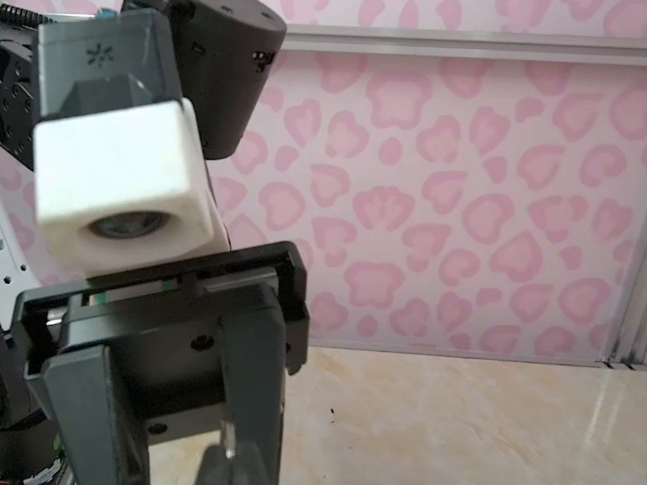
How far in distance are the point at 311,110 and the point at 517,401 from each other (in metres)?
0.431

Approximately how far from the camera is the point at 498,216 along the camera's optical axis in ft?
2.416

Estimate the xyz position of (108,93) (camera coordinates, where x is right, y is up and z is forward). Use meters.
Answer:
(-0.040, 0.026, 0.079)

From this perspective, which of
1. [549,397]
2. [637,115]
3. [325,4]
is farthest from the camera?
[637,115]

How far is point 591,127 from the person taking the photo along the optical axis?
0.705m

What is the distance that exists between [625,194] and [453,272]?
9.66 inches

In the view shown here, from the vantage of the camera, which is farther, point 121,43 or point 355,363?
point 355,363

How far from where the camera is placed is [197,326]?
0.473 feet

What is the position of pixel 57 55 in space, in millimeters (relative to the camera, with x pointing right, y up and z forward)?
(-52, 34, 80)

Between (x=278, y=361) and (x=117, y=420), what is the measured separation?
50 millimetres

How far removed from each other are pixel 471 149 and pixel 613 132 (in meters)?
0.183

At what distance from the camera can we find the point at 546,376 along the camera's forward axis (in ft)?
2.286

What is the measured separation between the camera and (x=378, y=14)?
622 mm

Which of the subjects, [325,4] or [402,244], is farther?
[402,244]

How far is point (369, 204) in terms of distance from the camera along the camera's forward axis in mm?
710

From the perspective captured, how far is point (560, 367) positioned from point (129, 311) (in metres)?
0.699

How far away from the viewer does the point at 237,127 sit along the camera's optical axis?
0.200 metres

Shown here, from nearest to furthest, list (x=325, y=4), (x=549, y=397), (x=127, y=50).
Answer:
(x=127, y=50), (x=325, y=4), (x=549, y=397)

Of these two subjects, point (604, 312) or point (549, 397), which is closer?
point (549, 397)

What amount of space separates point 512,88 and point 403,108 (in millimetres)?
141

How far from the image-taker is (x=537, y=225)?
2.448ft

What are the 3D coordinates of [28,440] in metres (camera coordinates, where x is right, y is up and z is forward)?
(-0.259, -0.164, 0.374)

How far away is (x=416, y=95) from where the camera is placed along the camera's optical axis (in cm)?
66.3
